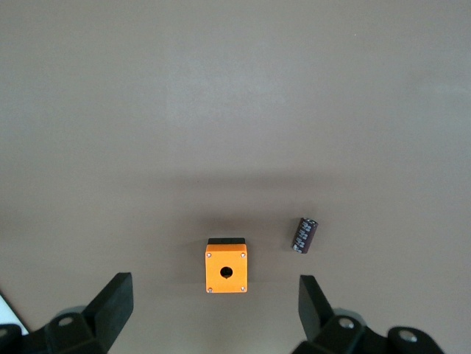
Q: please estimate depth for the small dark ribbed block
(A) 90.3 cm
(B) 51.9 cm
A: B
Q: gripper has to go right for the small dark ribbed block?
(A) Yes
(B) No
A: A
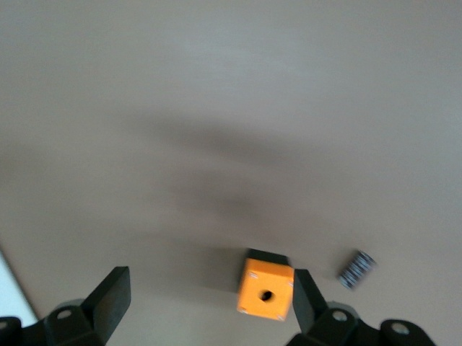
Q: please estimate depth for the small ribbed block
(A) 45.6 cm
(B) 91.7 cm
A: A
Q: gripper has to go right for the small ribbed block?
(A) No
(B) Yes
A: B
